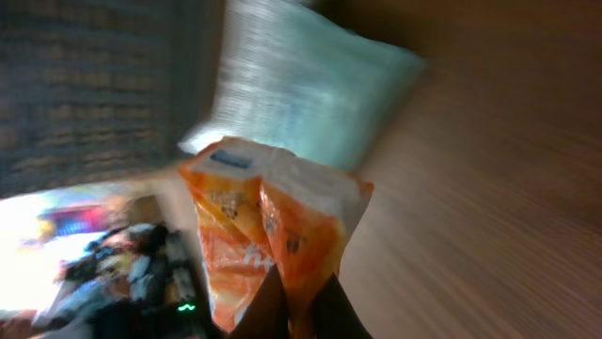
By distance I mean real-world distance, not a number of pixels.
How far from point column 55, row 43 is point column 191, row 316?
41.9 centimetres
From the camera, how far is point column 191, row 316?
48.9 centimetres
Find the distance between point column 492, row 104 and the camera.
12.6 centimetres
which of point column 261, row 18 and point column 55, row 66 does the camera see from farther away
Point column 55, row 66
